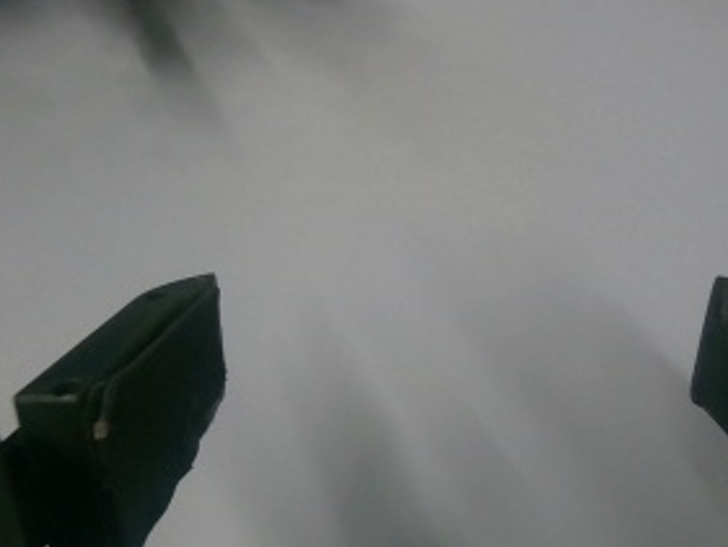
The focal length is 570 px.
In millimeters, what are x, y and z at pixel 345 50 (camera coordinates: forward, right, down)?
(273, -8, -108)

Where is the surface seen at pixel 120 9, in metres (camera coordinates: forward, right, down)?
(0.331, -0.139, -0.152)

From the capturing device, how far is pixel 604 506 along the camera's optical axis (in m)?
0.132

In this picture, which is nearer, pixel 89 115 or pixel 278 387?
pixel 278 387

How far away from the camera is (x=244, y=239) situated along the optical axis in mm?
204

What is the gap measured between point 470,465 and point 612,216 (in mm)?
100

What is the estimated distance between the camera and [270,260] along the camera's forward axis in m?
0.196

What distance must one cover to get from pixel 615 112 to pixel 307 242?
0.439 ft

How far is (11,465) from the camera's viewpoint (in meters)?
0.066

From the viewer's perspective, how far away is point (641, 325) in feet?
0.525

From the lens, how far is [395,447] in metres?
0.149

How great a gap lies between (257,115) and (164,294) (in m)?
0.177

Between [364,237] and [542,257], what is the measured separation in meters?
0.061

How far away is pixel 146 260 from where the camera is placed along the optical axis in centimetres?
20.4

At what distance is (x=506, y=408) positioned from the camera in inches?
5.94

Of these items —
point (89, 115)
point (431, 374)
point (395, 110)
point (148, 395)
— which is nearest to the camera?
point (148, 395)

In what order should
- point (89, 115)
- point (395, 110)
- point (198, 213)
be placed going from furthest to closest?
1. point (89, 115)
2. point (395, 110)
3. point (198, 213)

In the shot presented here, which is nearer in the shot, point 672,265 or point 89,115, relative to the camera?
point 672,265

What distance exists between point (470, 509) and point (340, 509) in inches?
1.27

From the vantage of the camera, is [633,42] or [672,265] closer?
[672,265]

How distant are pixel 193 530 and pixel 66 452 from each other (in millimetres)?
93

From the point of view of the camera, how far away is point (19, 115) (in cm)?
27.5

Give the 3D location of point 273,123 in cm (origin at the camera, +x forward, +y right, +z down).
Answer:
(24.4, -3.8, -6.4)
